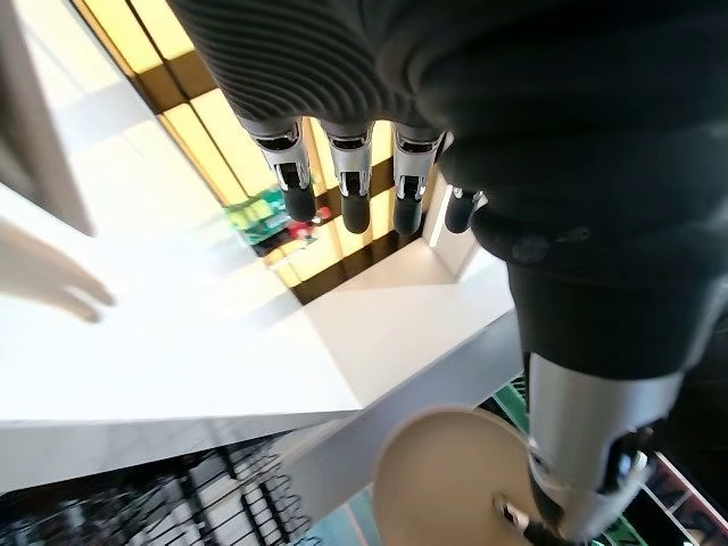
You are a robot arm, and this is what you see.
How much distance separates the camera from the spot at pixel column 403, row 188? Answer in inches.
Roughly 6.2 in.
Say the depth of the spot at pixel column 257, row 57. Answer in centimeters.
The depth is 7.1 cm.
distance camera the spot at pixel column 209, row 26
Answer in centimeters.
6.7 cm.
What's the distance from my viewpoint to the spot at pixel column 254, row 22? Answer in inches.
Approximately 2.5 in.
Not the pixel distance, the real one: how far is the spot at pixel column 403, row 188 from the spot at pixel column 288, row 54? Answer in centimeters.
Somewhere around 9.1 cm.
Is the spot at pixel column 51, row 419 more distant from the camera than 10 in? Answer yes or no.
no
